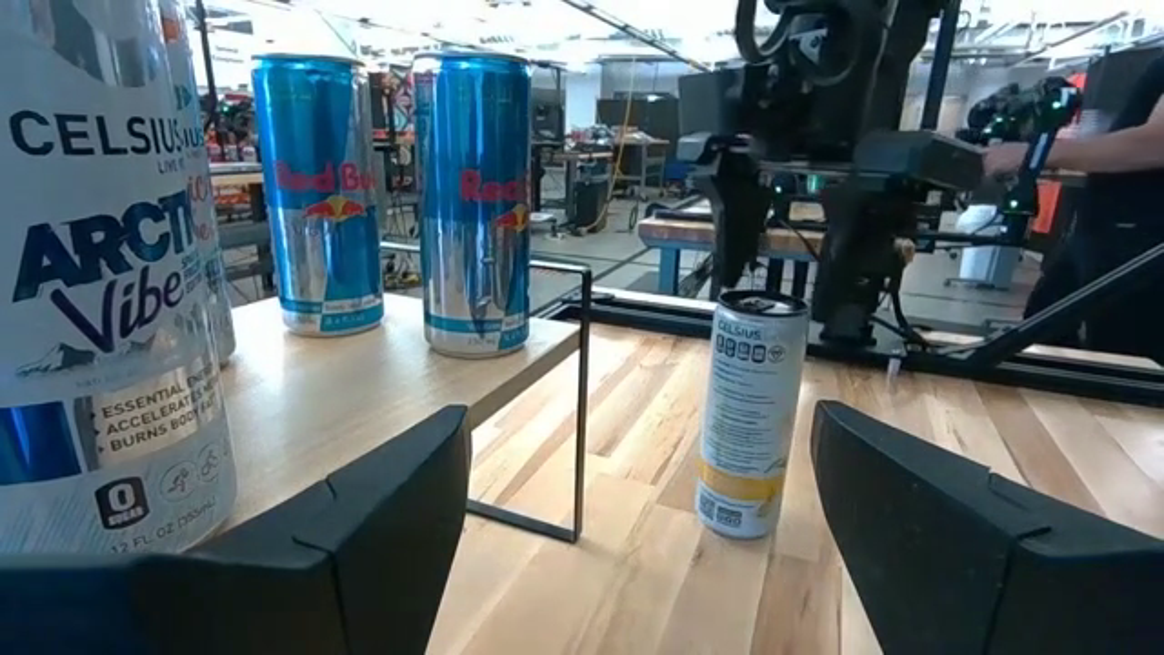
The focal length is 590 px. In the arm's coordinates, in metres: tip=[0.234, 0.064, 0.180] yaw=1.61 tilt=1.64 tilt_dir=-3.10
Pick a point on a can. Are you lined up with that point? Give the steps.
Can: pixel (470, 88)
Where the gripper would land if lowered straight down: below the picture
Gap right in the picture ≈ -0.062 m
Gap up in the picture ≈ 0.167 m
Picture right, in the arm's axes = (cos(yaw), sin(yaw)) = (cos(1.61), sin(1.61)) = (-0.039, 0.999)
Picture up, in the arm's axes = (-sin(yaw), cos(yaw)) = (-0.999, -0.039)
Move = gap right × picture right + gap up × picture up = -0.062 × (-0.039, 0.999) + 0.167 × (-0.999, -0.039) = (-0.164, -0.068) m
Goal = tip + move = (0.234, 0.064) + (-0.164, -0.068) = (0.070, -0.004) m
Length of the move = √((-0.164)² + (-0.068)²) = 0.178 m
Lined up (within 0.02 m)? 0.178 ≥ 0.02, so no
